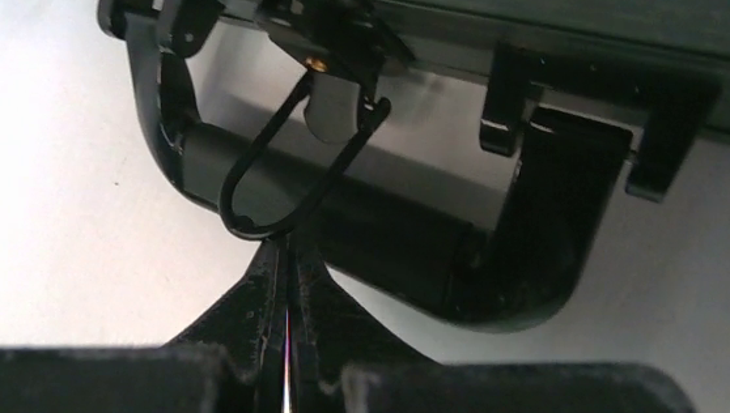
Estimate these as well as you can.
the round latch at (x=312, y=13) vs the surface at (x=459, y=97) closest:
The round latch at (x=312, y=13).
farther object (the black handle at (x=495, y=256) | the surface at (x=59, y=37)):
The surface at (x=59, y=37).
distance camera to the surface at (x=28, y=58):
24 centimeters.
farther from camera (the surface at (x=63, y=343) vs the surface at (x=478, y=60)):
The surface at (x=63, y=343).
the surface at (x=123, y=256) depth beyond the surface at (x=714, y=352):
7 centimeters.
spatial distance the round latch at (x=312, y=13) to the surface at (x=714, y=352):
11 centimeters.
